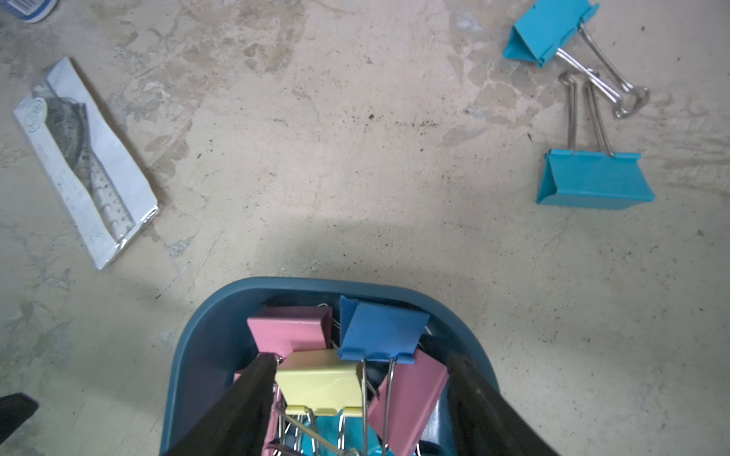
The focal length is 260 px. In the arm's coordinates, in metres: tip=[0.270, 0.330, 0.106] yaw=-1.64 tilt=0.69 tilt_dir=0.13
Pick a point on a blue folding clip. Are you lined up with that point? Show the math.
Blue folding clip: at (382, 332)
Going straight down, the gripper lands at: (377, 341)
Offset right in the image ≈ 0.004 m
Offset up in the image ≈ 0.004 m
Image right, in the arm's axes = (cos(yaw), sin(yaw)) = (cos(-1.64), sin(-1.64)) = (-0.069, -0.998)
Image up, in the arm's axes = (-sin(yaw), cos(yaw)) = (0.998, -0.069)
Move = offset right × image right + offset up × image up = 0.004 × (-0.069, -0.998) + 0.004 × (0.998, -0.069) = (0.004, -0.004) m
Goal = tip + move = (0.270, 0.330) + (0.004, -0.004) = (0.274, 0.326) m
Length of the move = √(0.004² + (-0.004)²) = 0.006 m
Lined up (within 0.02 m)? 0.006 < 0.02, so yes
